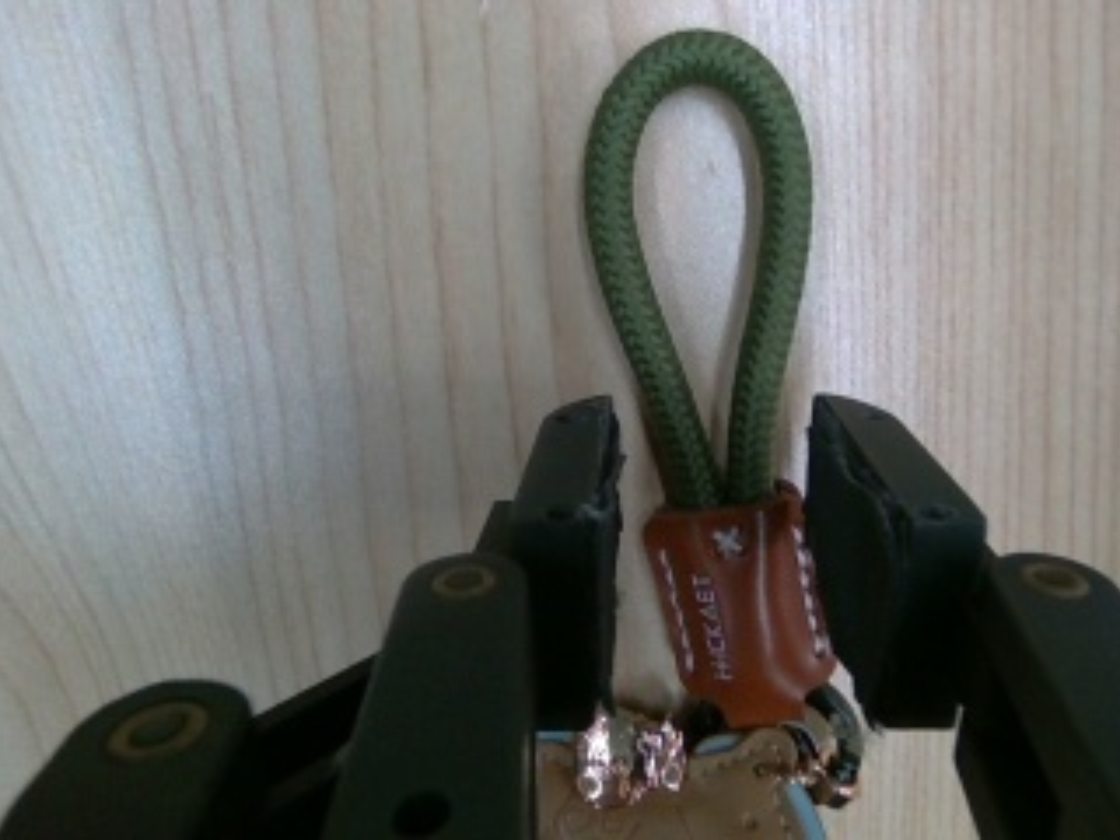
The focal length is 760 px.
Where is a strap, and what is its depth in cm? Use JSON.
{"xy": [708, 61], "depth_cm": 10.3}
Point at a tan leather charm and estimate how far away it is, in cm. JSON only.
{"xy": [729, 558], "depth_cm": 10.8}
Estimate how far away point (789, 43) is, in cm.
10.6
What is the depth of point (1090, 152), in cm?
11.3
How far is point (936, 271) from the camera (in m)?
0.12
